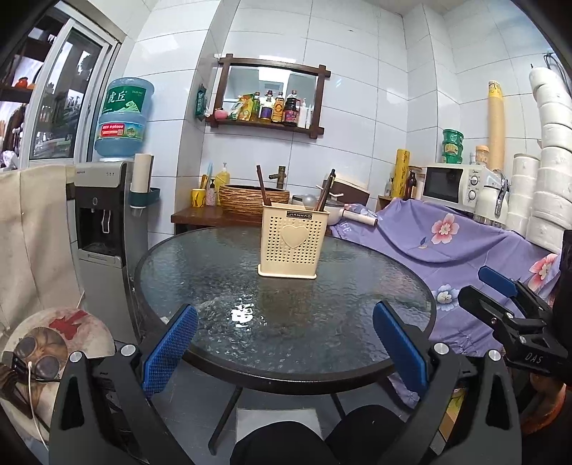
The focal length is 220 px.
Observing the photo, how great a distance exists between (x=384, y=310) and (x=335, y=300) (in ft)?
1.09

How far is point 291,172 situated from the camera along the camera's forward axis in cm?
142.7

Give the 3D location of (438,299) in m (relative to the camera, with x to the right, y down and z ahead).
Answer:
(0.592, 0.227, 0.682)

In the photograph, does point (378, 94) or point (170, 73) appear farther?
point (378, 94)

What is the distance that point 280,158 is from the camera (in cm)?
139.2

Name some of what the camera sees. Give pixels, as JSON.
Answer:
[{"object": "round glass desk", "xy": [215, 272]}]

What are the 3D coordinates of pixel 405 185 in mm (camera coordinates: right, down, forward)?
(828, -382, 1323)

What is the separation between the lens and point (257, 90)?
1.24 metres

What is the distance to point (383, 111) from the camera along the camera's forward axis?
134.9 centimetres

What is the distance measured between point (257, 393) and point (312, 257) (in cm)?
79.7

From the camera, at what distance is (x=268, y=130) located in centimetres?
132.8

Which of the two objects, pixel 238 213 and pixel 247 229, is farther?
pixel 238 213

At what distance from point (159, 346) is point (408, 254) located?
1023 mm

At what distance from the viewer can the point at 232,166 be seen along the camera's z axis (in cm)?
137.2

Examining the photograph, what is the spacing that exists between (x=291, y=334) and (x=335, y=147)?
1.40 metres

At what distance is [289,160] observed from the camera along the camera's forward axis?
4.600ft

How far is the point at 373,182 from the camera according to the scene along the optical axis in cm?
150.6

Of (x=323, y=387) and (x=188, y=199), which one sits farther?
(x=188, y=199)
